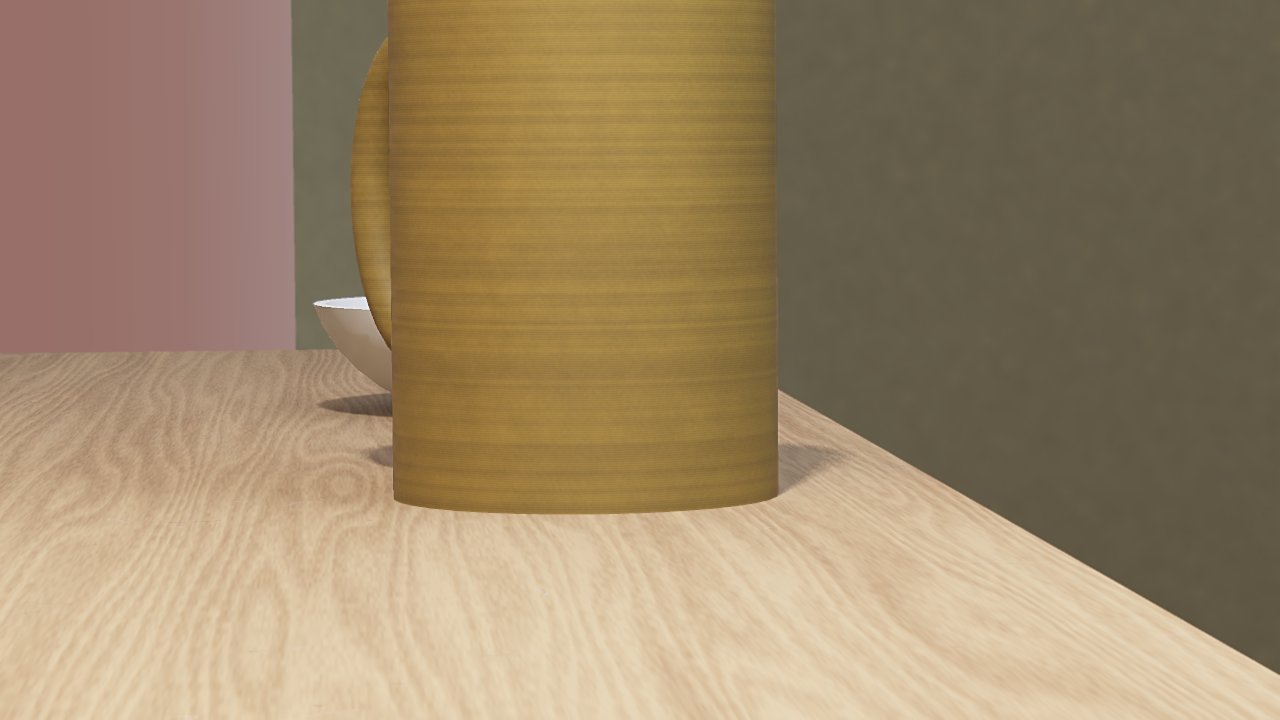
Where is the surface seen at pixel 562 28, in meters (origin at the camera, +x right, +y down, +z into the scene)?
(-0.014, -0.061, 0.705)

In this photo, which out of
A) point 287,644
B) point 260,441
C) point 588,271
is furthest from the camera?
point 260,441

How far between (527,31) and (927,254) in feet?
14.111

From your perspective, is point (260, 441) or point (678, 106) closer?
point (678, 106)

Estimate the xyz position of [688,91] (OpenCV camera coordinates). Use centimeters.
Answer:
(0.9, -5.0, 71.1)

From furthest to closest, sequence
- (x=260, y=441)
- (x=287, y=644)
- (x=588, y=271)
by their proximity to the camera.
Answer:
(x=260, y=441) → (x=588, y=271) → (x=287, y=644)

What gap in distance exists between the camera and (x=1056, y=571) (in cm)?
61.2

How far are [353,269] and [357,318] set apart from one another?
5141 millimetres

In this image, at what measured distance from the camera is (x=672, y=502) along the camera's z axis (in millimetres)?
714

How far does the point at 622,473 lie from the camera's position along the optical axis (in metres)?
0.710

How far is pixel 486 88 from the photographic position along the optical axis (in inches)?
27.93

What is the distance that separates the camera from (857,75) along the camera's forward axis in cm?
508.2

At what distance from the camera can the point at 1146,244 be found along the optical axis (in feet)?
15.324

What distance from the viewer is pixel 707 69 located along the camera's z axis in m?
0.713

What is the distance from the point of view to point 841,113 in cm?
511.2

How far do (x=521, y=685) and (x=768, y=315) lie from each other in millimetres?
251

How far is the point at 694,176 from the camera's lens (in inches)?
28.06

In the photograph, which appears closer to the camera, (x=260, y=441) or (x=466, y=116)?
(x=466, y=116)

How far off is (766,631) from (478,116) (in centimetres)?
19.5

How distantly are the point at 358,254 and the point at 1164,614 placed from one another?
280mm

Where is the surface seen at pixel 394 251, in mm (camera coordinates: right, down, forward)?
(-47, -21, 735)

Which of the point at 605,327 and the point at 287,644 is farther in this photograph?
the point at 605,327

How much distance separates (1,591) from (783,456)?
27.1cm
